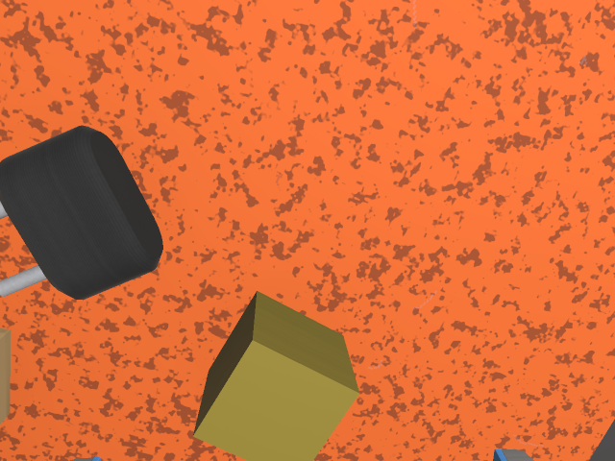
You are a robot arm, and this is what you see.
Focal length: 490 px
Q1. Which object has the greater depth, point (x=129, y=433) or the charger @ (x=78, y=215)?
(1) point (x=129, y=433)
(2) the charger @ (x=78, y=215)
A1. 1

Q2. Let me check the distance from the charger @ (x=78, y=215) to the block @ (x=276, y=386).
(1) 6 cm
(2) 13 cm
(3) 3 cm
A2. 1

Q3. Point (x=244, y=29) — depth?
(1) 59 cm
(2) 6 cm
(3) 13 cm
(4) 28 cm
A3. 3

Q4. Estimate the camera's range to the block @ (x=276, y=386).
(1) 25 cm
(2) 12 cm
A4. 2

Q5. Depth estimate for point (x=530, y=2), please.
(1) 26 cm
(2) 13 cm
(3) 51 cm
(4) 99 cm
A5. 2

